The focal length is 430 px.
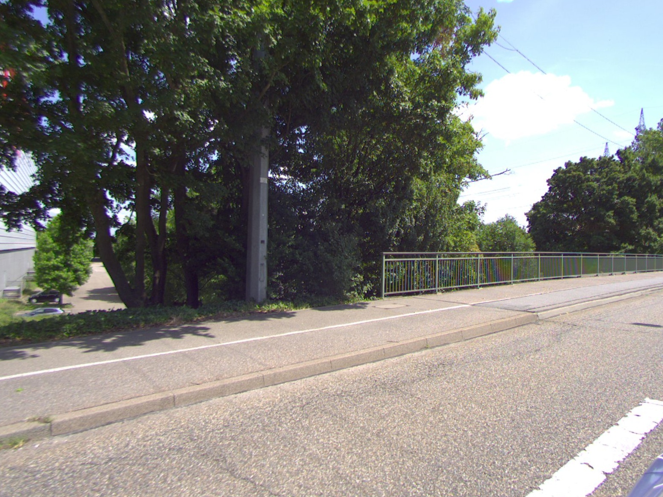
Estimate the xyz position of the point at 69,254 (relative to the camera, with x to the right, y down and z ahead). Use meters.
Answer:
(-10.60, 0.26, 17.15)

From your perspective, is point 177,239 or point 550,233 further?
point 550,233

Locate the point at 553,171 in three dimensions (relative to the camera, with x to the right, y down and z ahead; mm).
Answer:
(23985, -7974, 45960)

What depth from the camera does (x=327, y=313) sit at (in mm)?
8767

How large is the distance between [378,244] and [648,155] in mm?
40531

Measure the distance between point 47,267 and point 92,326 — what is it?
4910 centimetres

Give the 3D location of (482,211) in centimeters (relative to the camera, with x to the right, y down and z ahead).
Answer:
(901, -212, 2534)

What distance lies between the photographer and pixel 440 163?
1937cm

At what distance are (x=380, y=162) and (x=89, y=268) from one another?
157 ft

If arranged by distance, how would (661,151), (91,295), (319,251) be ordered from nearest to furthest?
1. (319,251)
2. (661,151)
3. (91,295)

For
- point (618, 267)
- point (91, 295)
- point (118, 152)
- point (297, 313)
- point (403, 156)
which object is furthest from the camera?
point (91, 295)

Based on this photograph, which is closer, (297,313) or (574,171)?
(297,313)

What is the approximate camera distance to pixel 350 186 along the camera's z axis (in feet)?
39.3

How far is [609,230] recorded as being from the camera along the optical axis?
1562 inches

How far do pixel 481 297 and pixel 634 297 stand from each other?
5671mm

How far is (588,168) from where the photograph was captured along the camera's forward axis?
42.5m

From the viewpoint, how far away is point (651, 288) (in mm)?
15472

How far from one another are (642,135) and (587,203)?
42.4 feet

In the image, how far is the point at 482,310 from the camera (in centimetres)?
928

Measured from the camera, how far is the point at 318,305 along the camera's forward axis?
399 inches

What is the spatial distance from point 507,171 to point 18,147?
16878mm

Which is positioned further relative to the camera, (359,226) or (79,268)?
(79,268)

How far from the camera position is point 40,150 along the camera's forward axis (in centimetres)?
638
